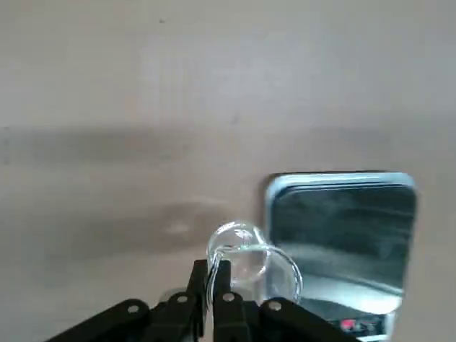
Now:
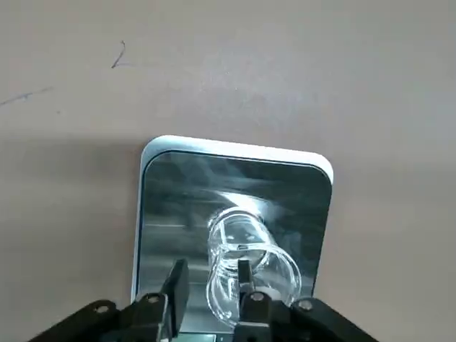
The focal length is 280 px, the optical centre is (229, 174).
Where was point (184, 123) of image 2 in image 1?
[292, 161]
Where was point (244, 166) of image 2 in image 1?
[350, 192]
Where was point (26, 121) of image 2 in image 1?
[170, 177]
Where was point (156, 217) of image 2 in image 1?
[284, 240]
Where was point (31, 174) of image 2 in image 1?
[176, 218]
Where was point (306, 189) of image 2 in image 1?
[397, 203]
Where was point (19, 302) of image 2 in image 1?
hidden
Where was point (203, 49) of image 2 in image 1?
[304, 100]
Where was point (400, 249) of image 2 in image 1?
out of view
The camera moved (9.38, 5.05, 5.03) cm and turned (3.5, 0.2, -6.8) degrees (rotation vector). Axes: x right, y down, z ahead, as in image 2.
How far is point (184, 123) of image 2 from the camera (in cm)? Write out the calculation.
Same point in image 1: (292, 161)
Lens distortion: small
With the camera's turn undone = (292, 161) rotated by (-3.5, -0.2, 6.8) degrees = (291, 186)
Parallax in x = 291 - 184 = 107 px
Pixels from centre = 291 - 229 = 62 px
Depth = (focal length * move right - pixels from centre * move ahead) / parallax = (280 * 9.38 - 62 * 5.03) / 107 = (2626.4 - 311.86) / 107 = 2314.54 / 107 = 21.6 cm
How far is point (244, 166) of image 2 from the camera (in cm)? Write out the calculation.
Same point in image 1: (350, 192)
Lens distortion: small
With the camera's turn undone = (350, 192) rotated by (-3.5, -0.2, 6.8) degrees = (346, 223)
Parallax in x = 346 - 244 = 102 px
Pixels from centre = 346 - 229 = 117 px
Depth = (focal length * move right - pixels from centre * move ahead) / parallax = (280 * 9.38 - 117 * 5.03) / 102 = (2626.4 - 588.51) / 102 = 2037.89 / 102 = 20.0 cm
